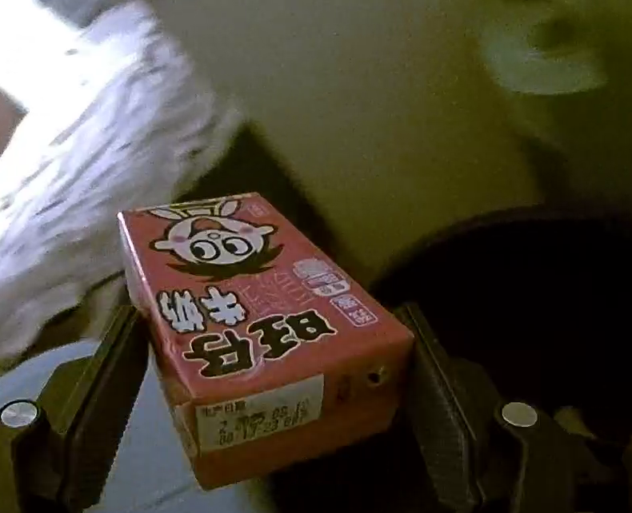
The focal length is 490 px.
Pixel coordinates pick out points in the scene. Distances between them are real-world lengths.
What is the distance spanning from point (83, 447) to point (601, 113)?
0.942ft

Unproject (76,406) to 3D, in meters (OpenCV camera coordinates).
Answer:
(-0.044, 0.030, 0.083)

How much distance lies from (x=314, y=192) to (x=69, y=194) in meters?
0.883

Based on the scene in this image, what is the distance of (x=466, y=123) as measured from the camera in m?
0.527

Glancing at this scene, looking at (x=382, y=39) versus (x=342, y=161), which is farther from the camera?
(x=342, y=161)

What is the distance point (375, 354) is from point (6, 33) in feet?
9.215

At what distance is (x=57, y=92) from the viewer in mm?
2327

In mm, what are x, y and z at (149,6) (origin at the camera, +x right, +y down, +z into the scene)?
(-189, -286, 493)

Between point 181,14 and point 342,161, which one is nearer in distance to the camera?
point 181,14

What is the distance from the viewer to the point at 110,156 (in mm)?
1253

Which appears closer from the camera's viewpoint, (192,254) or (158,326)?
(158,326)

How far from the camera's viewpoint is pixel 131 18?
1.847 meters

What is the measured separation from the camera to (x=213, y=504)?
234 millimetres

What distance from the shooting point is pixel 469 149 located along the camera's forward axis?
55.6 cm

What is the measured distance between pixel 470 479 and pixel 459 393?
0.020 m

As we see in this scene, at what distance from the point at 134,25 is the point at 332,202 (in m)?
1.688

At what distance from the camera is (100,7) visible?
182.2 centimetres

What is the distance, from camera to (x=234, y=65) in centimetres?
54.5

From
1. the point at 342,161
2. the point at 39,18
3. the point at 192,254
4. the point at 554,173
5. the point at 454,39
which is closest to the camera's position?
the point at 192,254

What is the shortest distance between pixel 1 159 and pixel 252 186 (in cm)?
187.0

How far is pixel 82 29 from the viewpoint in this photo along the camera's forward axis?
1.947 meters

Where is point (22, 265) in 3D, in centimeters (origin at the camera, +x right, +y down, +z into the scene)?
(-47.7, 2.6, 70.9)

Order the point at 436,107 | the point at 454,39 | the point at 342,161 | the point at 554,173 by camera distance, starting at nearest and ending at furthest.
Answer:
the point at 554,173, the point at 454,39, the point at 436,107, the point at 342,161
